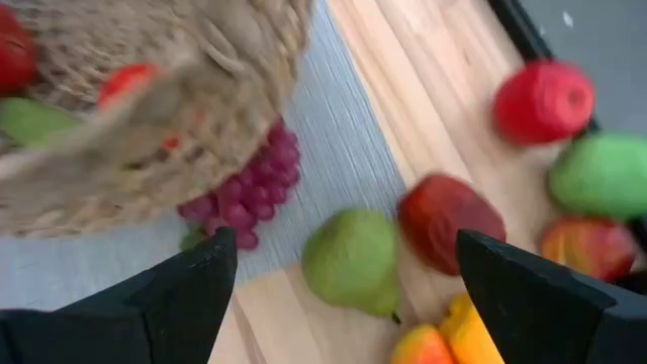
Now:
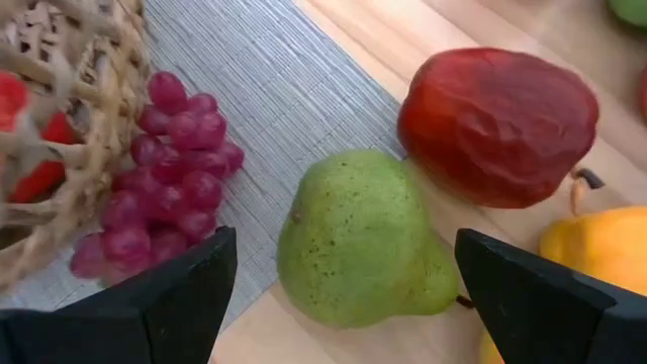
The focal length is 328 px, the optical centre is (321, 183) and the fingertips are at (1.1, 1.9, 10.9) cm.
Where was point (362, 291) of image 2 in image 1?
[349, 286]
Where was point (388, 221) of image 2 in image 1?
[376, 257]
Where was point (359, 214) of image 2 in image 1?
[363, 247]
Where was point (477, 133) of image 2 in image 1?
[439, 230]
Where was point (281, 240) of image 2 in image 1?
[309, 241]
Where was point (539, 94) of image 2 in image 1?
[477, 221]
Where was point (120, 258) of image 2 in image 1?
[228, 219]
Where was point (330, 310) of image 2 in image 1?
[328, 289]
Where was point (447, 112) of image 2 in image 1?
[429, 212]
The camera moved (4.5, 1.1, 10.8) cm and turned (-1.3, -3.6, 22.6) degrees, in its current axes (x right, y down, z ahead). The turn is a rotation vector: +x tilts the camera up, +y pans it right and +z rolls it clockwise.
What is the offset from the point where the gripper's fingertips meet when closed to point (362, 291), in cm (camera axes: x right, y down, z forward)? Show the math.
Match in image 1: (349, 286)
Lens distortion: small
Without the rotation = (349, 286) rotated by (1.3, 3.6, -22.6) degrees = (405, 256)
Shift in x = 405 - 362 = 43 px
Pixels from centre = 405 - 321 = 84 px
Depth = (focal length * move right - pixels from centre * move ahead) / shift = (328 * 4.5 - 84 * 10.8) / 43 = (1476 - 907.2) / 43 = 568.8 / 43 = 13.2 cm
Right of the camera = (x - centre x) * depth / focal length = (362 - 321) * 13.2 / 328 = 1.6 cm
Down from the camera = (y - centre y) * depth / focal length = (291 - 183) * 13.2 / 328 = 4.3 cm
Offset = (right, down, depth) - fingertips = (1.6, 4.3, 13.2) - (1.1, 1.9, 10.9) = (0.5, 2.4, 2.3) cm
Would the fingertips close on that exact spot? no
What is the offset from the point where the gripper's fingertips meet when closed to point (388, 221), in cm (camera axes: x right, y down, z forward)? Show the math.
Match in image 1: (376, 257)
Lens distortion: small
Without the rotation = (376, 257) rotated by (1.3, 3.6, -22.6) degrees = (420, 219)
Shift in x = 420 - 388 = 32 px
Pixels from centre = 420 - 321 = 99 px
Depth = (focal length * move right - pixels from centre * move ahead) / shift = (328 * 4.5 - 99 * 10.8) / 32 = (1476 - 1069.2) / 32 = 406.8 / 32 = 12.7 cm
Right of the camera = (x - centre x) * depth / focal length = (388 - 321) * 12.7 / 328 = 2.6 cm
Down from the camera = (y - centre y) * depth / focal length = (221 - 183) * 12.7 / 328 = 1.5 cm
Offset = (right, down, depth) - fingertips = (2.6, 1.5, 12.7) - (1.1, 1.9, 10.9) = (1.5, -0.4, 1.8) cm
Would the fingertips close on that exact spot? no
